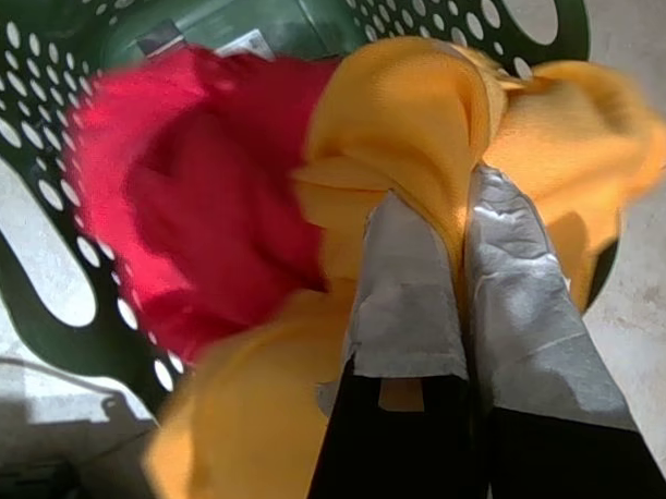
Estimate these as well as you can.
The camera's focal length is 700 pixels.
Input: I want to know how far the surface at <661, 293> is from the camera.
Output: 69.9 centimetres
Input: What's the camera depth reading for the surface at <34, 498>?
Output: 59.5 centimetres
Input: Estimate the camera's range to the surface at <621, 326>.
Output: 69.9 centimetres
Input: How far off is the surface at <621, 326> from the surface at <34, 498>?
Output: 55.7 centimetres
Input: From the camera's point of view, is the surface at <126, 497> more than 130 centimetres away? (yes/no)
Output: no
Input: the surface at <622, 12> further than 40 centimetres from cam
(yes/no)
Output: yes
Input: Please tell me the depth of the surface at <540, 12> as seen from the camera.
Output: 67.1 centimetres
